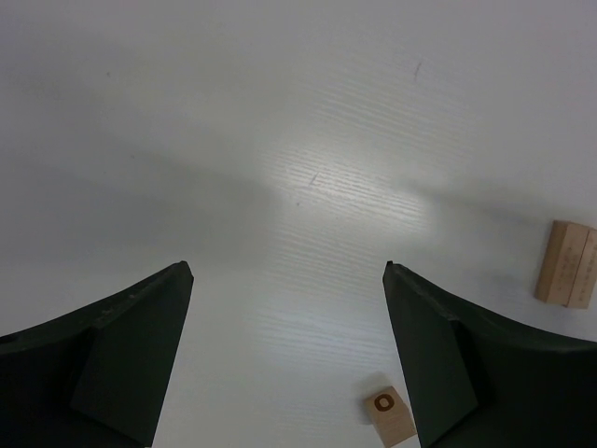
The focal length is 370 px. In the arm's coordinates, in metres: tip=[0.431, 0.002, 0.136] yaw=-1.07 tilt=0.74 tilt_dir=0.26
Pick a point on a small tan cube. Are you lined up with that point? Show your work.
Small tan cube: pixel (388, 413)
Going straight down, the gripper lands at: (255, 224)
Offset right in the picture ~ 0.105 m
Offset up in the picture ~ -0.162 m
Picture right, in the arm's axes = (cos(yaw), sin(yaw)) = (cos(-1.07), sin(-1.07)) = (0.480, -0.877)
Picture up, in the arm's axes = (-sin(yaw), cos(yaw)) = (0.877, 0.480)
Move = offset right * picture right + offset up * picture up = 0.105 * (0.480, -0.877) + (-0.162) * (0.877, 0.480) = (-0.092, -0.170) m
New position = tip + move = (0.431, 0.002) + (-0.092, -0.170) = (0.339, -0.168) m
Distance to move = sqrt((-0.092)**2 + (-0.170)**2) = 0.193 m
Lined up (within 0.02 m)? 0.193 >= 0.02, so no
